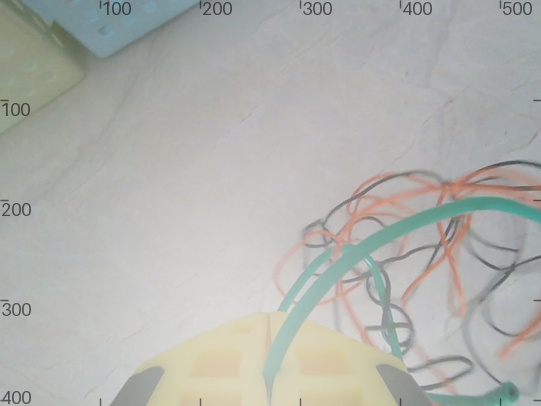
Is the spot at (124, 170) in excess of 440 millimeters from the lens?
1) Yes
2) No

2

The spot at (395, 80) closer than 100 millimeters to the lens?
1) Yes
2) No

2

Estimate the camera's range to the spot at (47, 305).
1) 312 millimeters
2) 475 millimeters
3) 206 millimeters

3

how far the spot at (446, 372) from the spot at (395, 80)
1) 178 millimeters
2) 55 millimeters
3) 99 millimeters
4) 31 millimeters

1

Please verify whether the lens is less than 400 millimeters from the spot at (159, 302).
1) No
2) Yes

2

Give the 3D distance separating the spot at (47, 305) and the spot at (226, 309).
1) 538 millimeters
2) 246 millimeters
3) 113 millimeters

3

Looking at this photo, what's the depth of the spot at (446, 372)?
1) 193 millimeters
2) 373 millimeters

1

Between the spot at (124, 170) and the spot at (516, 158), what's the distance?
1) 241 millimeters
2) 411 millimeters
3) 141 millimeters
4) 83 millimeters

1

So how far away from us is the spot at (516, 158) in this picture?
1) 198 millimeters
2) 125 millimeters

1

